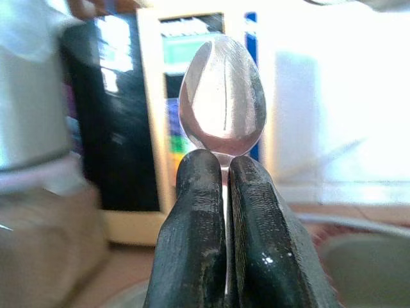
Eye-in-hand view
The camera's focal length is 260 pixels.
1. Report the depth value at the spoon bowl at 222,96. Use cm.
11.1 centimetres
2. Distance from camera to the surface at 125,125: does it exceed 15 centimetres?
Yep
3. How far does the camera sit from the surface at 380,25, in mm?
394 millimetres
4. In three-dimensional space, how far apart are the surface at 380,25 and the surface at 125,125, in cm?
41.1 centimetres
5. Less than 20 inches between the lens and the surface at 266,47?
Yep
